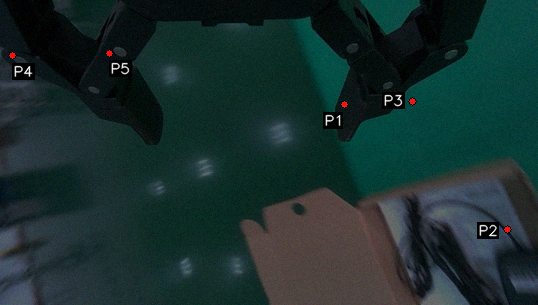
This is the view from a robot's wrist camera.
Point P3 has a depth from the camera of 37cm.
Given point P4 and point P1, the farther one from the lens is point P1.
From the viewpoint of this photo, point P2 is 32cm away.
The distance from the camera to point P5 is 8cm.
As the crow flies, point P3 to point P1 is 29cm.
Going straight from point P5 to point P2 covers 42cm.
